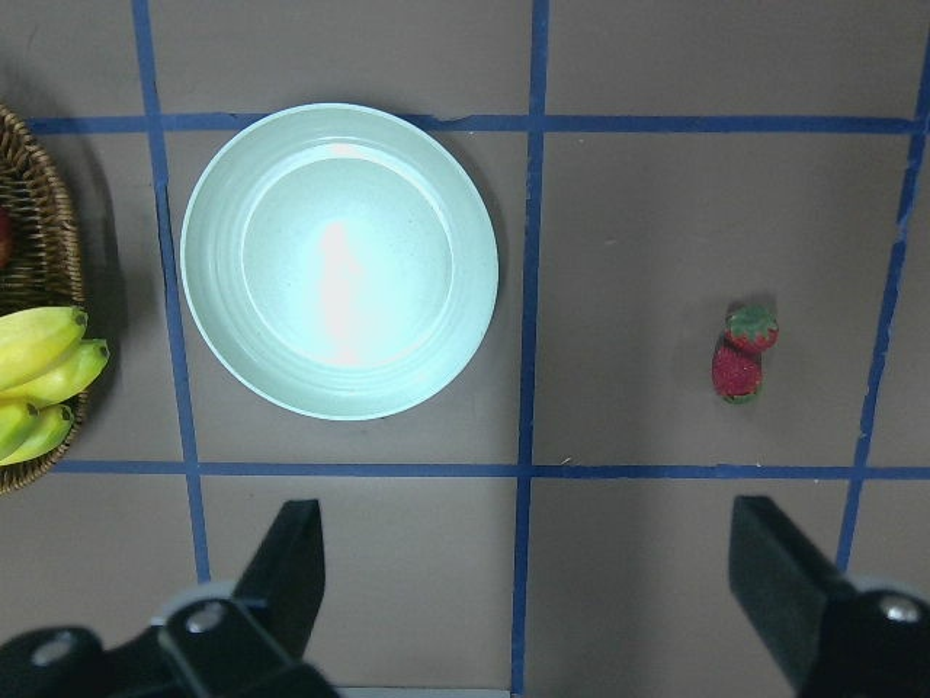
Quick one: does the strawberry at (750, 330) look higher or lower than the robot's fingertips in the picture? Higher.
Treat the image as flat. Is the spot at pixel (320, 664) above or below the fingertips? Below.
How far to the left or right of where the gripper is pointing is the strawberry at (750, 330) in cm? Right: 15.6 centimetres.
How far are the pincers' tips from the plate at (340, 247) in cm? ~31.4 centimetres.
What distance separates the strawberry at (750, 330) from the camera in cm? ~43.2 centimetres.
